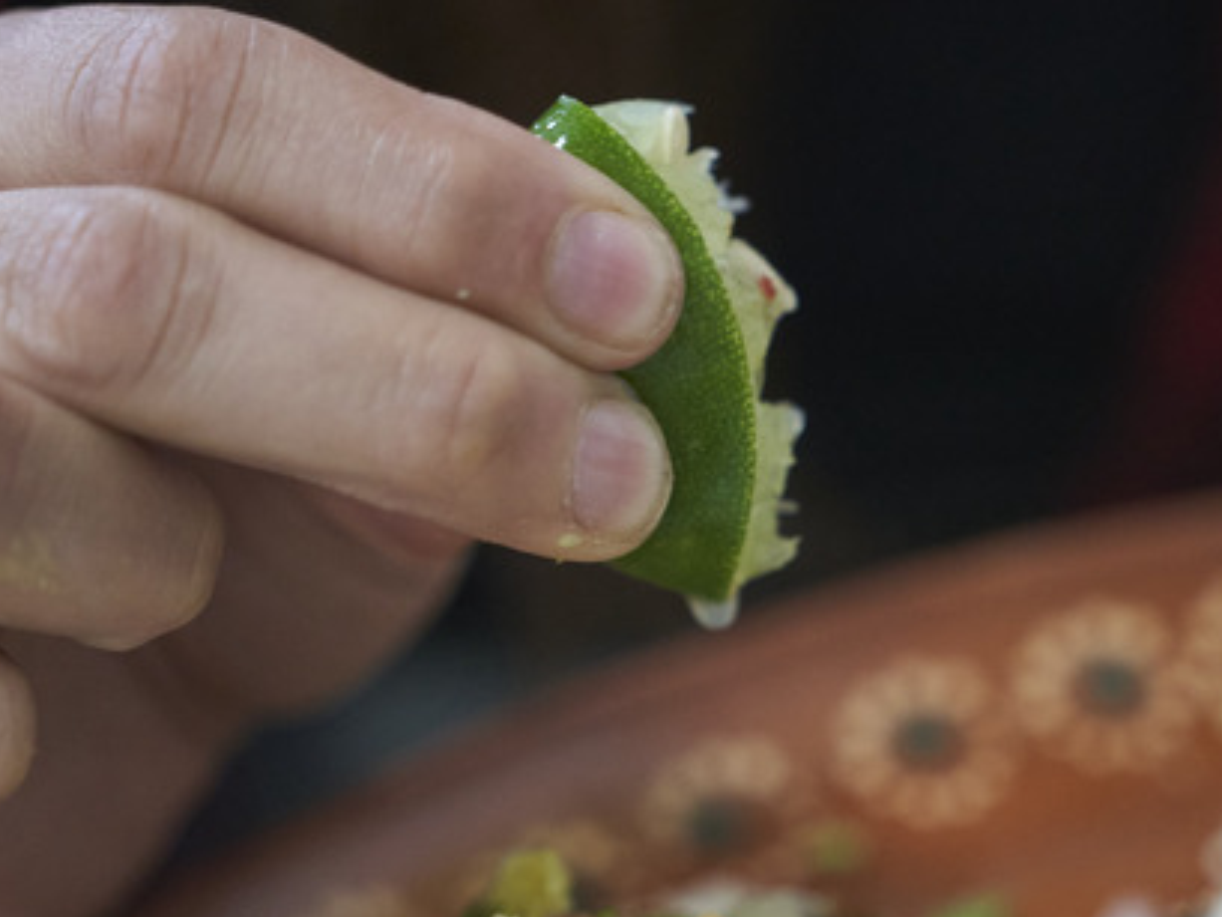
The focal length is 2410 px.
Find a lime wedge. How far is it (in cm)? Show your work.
Pixel: (700, 362)
Edges: (652, 100), (730, 619)
Size in pixels = √((730 − 652)² + (619 − 100)²) = 525 px
Real size ≈ 4.6 cm
Depth = focal length × real size / size in pixels = 2410 × 4.6 / 525 = 21.1 cm
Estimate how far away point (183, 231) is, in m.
0.192
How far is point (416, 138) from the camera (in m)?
0.195
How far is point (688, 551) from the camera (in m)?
0.219
